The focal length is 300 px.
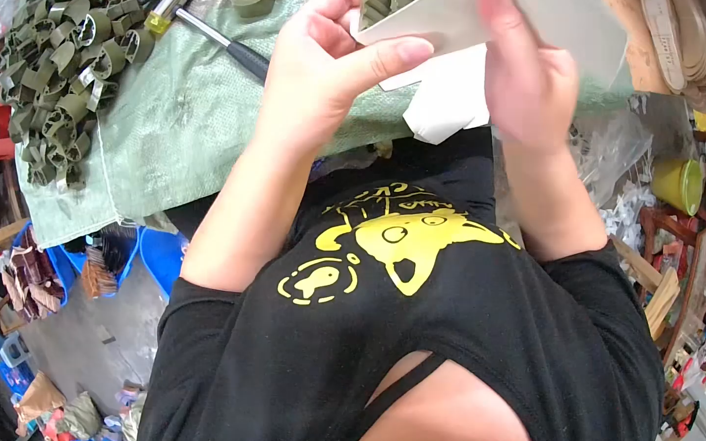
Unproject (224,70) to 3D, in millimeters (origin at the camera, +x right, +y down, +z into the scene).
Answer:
(-150, -186, 312)

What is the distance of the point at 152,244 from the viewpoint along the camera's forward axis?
1.034m

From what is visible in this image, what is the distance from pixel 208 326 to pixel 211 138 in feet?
0.733

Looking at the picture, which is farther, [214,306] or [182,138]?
[182,138]

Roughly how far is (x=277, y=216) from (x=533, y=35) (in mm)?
228

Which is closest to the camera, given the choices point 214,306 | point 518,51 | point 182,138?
point 518,51

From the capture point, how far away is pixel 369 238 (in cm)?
26.0

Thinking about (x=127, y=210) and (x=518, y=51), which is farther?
(x=127, y=210)

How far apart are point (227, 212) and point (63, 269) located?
181.3cm

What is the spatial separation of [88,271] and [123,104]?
1.189 m

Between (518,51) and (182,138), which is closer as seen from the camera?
(518,51)

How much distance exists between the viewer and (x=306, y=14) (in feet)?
0.484

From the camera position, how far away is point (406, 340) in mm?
180

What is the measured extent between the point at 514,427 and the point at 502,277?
10.6cm

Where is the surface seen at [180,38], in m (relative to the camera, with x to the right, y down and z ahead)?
(-0.211, -0.240, 0.289)

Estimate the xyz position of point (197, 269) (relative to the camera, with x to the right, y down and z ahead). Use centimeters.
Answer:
(-15.7, 4.7, 27.5)

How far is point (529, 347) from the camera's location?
153 mm

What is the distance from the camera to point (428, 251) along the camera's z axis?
8.97 inches

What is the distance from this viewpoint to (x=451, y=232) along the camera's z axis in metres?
0.238

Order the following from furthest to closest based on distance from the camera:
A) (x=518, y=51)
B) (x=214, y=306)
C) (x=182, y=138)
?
(x=182, y=138) → (x=214, y=306) → (x=518, y=51)

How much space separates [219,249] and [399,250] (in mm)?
159

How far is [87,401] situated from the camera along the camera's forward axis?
1513mm

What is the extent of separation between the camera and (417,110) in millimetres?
330
